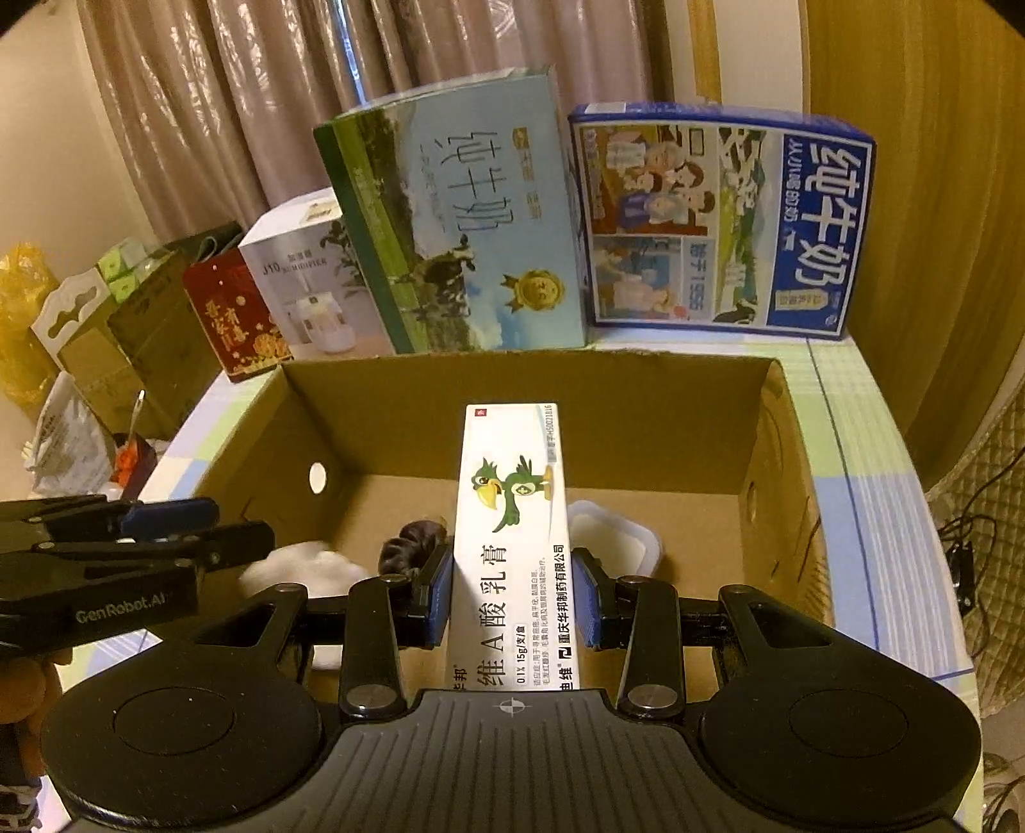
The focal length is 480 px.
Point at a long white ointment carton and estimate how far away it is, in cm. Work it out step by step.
Pixel: (512, 543)
Edges: (454, 548), (570, 545)
Apparent size = √((570 − 454)² + (548 − 545)²) = 116 px
Actual size ≈ 3.5 cm
Distance from the camera = focal length × actual size / apparent size = 480 × 3.5 / 116 = 14.5 cm
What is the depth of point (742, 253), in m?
0.395
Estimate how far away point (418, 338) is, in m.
0.494
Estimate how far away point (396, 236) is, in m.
0.404
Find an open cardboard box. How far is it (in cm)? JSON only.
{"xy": [779, 448], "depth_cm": 22.0}
